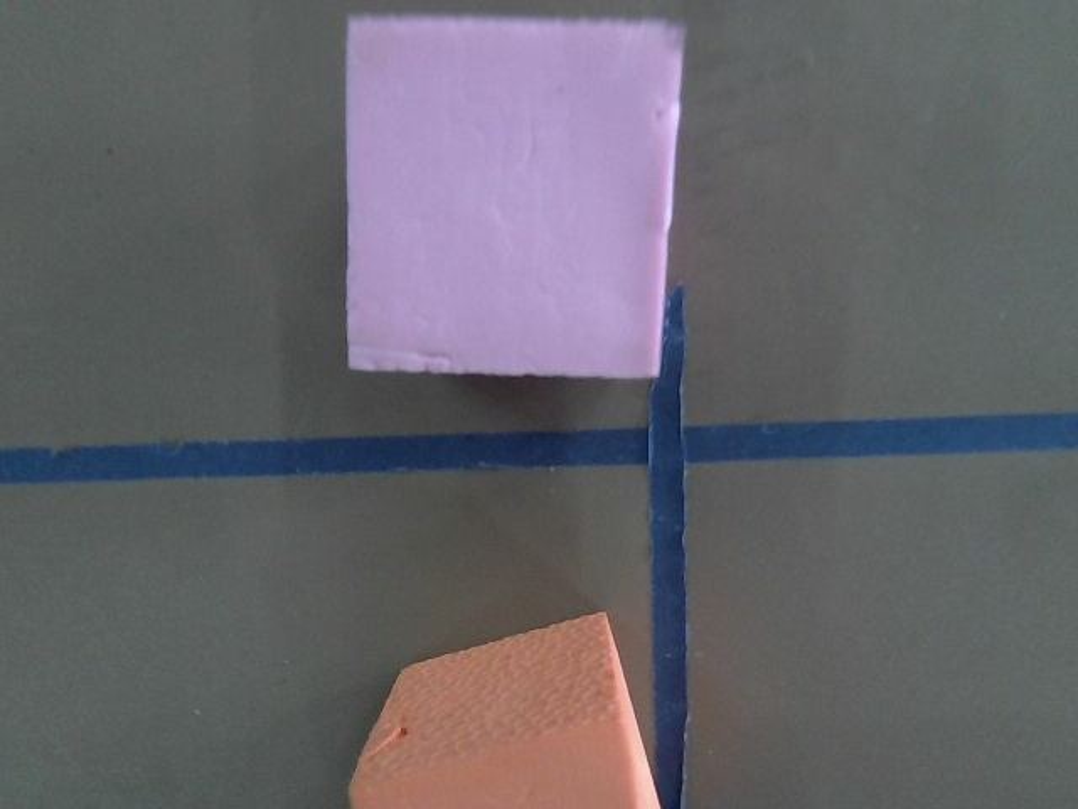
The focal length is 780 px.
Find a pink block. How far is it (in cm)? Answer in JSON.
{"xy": [511, 142], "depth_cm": 14.3}
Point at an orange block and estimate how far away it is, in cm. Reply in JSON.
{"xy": [522, 723], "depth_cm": 15.7}
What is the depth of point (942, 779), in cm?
21.6
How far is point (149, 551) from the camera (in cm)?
21.4
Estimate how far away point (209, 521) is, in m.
0.213
